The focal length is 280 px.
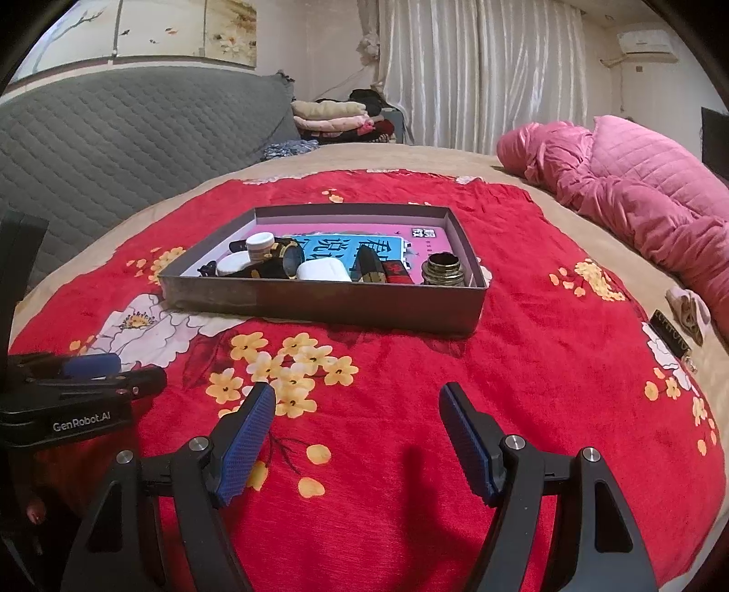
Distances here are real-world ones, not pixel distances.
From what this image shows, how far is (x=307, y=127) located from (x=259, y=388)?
2.033 m

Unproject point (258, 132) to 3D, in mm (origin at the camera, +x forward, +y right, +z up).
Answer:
(1197, -536, 952)

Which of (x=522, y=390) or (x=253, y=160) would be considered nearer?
(x=522, y=390)

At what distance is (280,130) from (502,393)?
1.796 meters

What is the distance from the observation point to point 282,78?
139.7 cm

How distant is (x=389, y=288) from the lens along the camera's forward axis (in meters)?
0.196

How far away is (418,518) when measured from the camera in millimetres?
101

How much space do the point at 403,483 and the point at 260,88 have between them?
1836 millimetres

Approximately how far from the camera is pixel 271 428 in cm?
14.7

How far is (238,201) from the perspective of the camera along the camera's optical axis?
0.538 meters

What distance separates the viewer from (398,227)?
37.5cm

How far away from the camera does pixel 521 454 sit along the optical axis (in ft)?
0.212

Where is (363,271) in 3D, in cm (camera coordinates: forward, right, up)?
(23.6, 0.3, 3.4)

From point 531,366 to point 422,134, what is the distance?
2.852 metres

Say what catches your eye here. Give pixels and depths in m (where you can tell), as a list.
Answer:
- shallow grey box (319, 303): 0.214 m
- yellow-black tape measure (285, 260): 0.239 m
- grey padded headboard (114, 137)
- brass fitting (442, 271): 0.210 m
- white case (324, 271): 0.236 m
- white jar (260, 246): 0.236 m

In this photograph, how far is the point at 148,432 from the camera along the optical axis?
132 millimetres

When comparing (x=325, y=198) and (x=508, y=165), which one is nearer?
(x=325, y=198)
